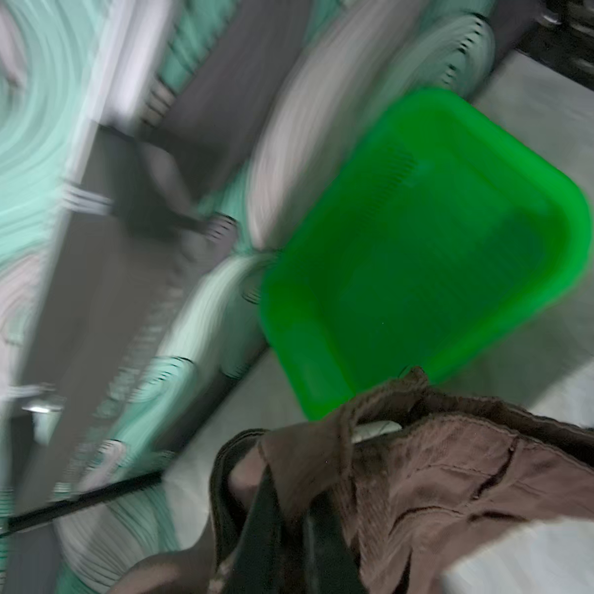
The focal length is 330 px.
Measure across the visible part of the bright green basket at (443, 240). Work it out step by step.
True span ≈ 26.5 cm
Edges: (315, 206), (495, 339)
Apparent span = √((495 − 315)² + (339 − 206)²) = 224 px
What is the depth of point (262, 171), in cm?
39.9
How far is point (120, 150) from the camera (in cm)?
25.5
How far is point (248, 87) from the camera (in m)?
0.318
